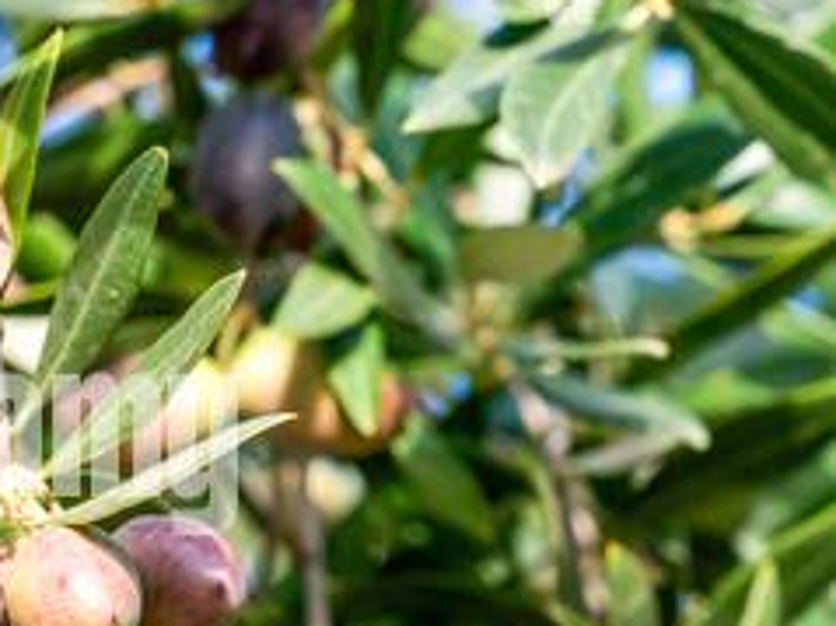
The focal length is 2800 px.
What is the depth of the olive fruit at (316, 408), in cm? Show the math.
Opposite edges: (225, 363), (399, 429)
Real size ≈ 3.6 cm
Apparent size = √((399 − 225)² + (429 − 363)²) = 186 px
Depth = focal length × real size / apparent size = 2800 × 3.6 / 186 = 54.2 cm
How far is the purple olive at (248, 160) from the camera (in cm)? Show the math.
Opposite edges: (244, 92), (244, 248)
Real size ≈ 3.0 cm
Apparent size = 248 − 92 = 156 px
Depth = focal length × real size / apparent size = 2800 × 3.0 / 156 = 53.8 cm
